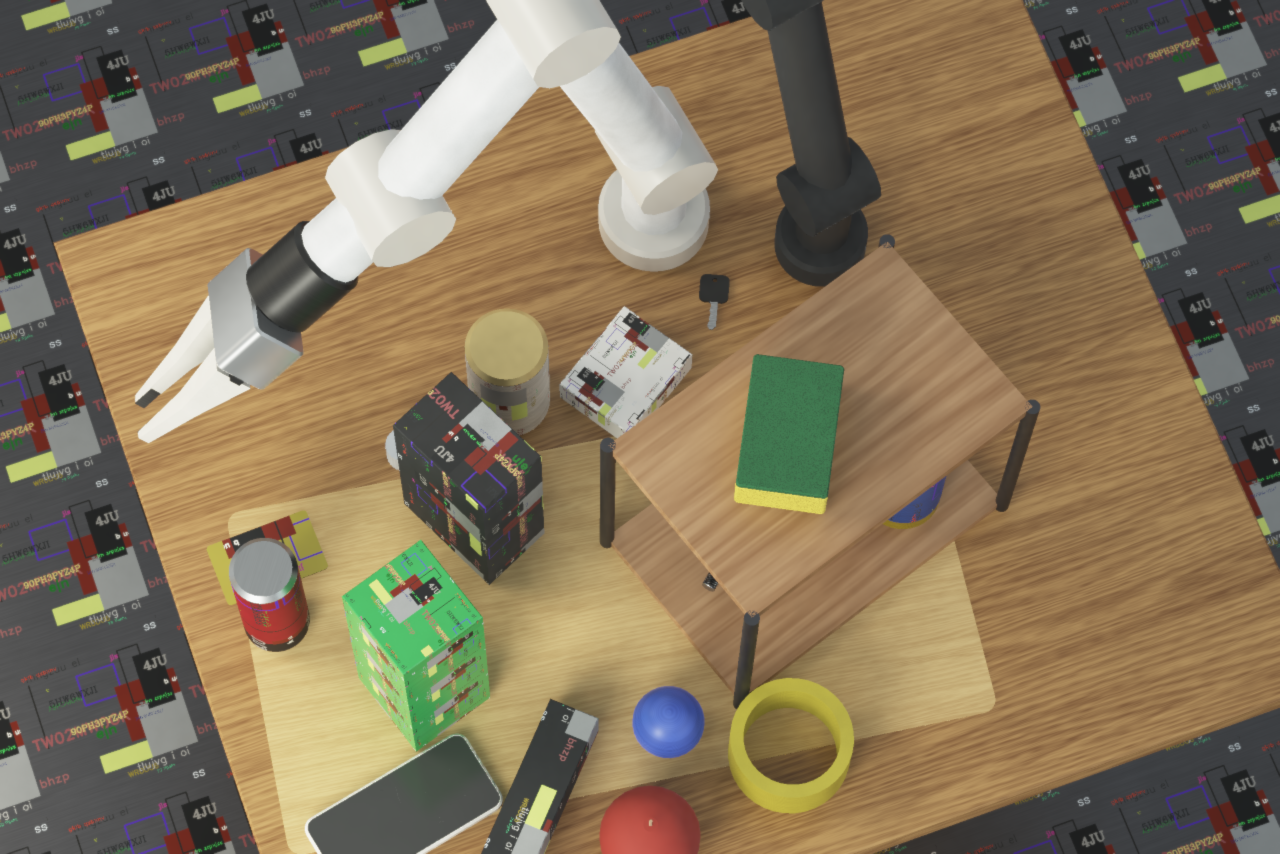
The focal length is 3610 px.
The camera depth at the sponge at pixel x=789, y=434 is 267 cm.
The box at pixel x=470, y=477 is at a depth of 275 cm.
distance from the sponge at pixel x=789, y=434 to the key at pixel x=714, y=294 is roughly 34 cm
In camera coordinates, the key at pixel x=714, y=294 has a depth of 300 cm.
The range from the camera to pixel x=619, y=837 is 277 cm.
